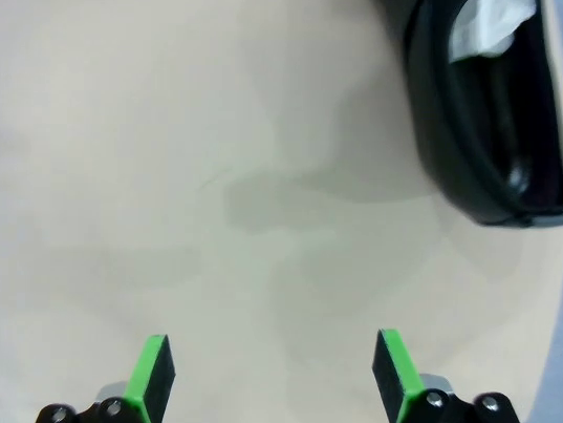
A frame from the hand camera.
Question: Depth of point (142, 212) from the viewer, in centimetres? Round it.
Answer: Roughly 25 centimetres from the viewpoint.

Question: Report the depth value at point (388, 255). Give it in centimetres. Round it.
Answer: Looks like 25 centimetres.

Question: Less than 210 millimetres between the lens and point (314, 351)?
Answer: No

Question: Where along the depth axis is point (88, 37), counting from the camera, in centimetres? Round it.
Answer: I'd estimate 21 centimetres.

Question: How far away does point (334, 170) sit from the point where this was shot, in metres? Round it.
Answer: Somewhere near 0.23 metres.

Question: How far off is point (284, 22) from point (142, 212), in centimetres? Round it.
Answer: That's roughly 15 centimetres.

